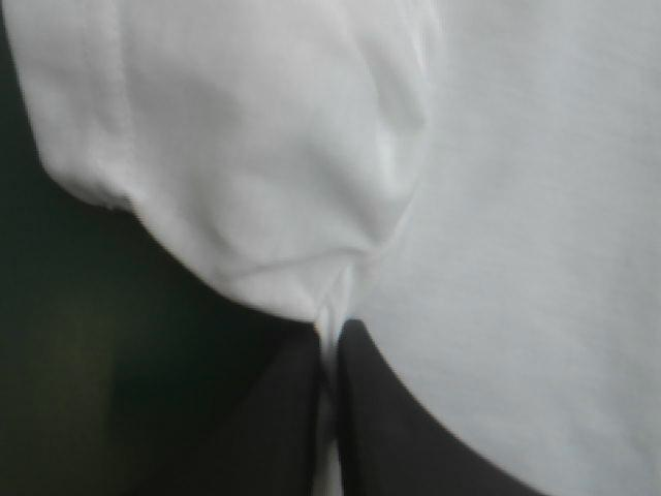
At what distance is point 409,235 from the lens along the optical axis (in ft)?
0.417

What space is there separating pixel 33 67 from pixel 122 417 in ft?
0.273

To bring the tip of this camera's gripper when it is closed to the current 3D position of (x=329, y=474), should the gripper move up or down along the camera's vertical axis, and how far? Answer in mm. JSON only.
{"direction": "down", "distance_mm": 27}

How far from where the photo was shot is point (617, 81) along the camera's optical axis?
0.419ft

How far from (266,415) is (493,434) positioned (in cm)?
7.2

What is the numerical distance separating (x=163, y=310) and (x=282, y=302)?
28 millimetres

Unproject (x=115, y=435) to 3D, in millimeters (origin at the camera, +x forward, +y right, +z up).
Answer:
(120, -49, -50)

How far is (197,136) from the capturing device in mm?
120

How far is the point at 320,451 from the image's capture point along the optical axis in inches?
4.59

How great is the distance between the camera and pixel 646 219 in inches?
5.04

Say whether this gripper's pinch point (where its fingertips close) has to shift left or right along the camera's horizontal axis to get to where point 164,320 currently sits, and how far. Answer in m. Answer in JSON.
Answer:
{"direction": "left", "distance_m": 0.040}

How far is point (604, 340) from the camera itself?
0.127 meters

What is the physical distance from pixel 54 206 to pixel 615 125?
137mm

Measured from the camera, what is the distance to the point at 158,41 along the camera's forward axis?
11.8 centimetres

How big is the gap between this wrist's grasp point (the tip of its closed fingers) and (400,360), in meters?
0.017

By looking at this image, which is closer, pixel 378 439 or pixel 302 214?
pixel 378 439

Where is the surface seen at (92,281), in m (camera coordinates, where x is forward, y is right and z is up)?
(0.121, -0.055, -0.014)

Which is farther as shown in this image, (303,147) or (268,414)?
(303,147)

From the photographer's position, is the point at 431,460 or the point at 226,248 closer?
the point at 431,460

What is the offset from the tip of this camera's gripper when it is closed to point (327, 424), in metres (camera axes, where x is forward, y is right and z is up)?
(-0.003, -0.001, -0.014)

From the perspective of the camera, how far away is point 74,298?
0.121 m

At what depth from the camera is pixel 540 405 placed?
0.125 meters

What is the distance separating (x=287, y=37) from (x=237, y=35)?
12 mm

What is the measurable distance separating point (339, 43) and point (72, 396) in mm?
103

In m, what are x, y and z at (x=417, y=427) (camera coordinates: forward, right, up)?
(0.075, 0.013, -0.030)
